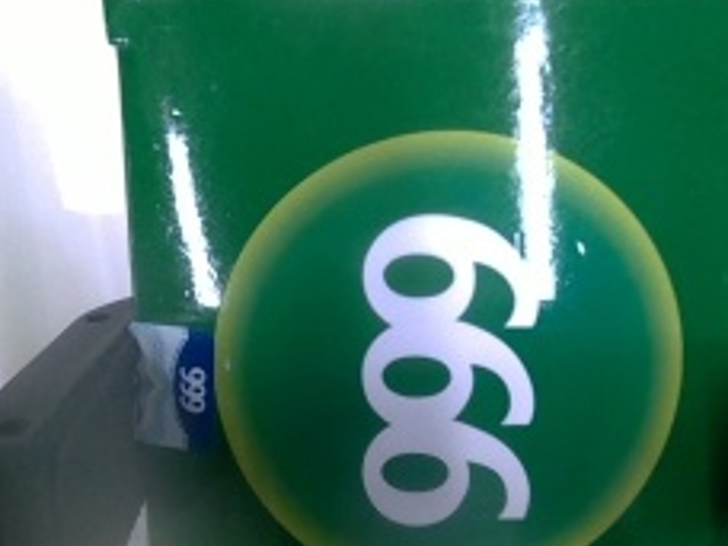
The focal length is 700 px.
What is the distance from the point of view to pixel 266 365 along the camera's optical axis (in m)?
0.08

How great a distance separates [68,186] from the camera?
10.55 inches

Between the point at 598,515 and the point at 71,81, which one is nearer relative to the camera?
the point at 598,515

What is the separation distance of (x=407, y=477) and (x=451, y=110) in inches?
1.65

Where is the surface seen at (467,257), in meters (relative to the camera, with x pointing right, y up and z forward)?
(0.011, 0.002, 0.077)

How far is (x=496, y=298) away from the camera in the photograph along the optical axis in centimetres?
7.7

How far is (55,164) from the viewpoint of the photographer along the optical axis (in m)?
0.27

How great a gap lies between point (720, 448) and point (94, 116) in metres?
0.25

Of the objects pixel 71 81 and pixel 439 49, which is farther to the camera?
pixel 71 81

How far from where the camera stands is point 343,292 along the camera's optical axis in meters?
0.08

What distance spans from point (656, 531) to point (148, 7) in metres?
0.08

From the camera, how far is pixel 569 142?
75 mm

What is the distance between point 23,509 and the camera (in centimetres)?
6.5

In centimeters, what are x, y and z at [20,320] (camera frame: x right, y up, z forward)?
(-13.4, -1.9, 27.0)

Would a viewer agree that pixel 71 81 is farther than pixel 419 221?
Yes

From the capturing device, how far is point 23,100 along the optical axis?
0.872 ft

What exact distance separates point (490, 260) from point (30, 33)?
251 millimetres

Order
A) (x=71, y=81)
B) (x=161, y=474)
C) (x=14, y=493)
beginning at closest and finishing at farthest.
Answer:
1. (x=14, y=493)
2. (x=161, y=474)
3. (x=71, y=81)

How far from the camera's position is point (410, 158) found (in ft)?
0.25

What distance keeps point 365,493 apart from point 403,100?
4.5cm

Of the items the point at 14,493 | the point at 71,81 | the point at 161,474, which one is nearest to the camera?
the point at 14,493

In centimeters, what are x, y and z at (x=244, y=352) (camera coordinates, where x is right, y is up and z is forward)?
(-1.4, -0.9, 8.0)
